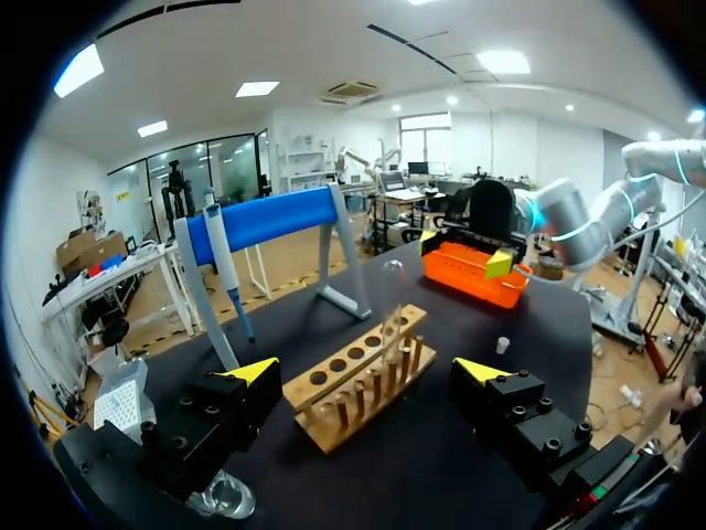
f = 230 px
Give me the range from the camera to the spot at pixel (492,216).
1.0 ft

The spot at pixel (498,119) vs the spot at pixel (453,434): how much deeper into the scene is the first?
11.0 ft

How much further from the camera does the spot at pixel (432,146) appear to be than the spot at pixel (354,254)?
15.7 ft

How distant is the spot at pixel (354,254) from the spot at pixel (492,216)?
0.9 ft

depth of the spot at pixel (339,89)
10.5 ft

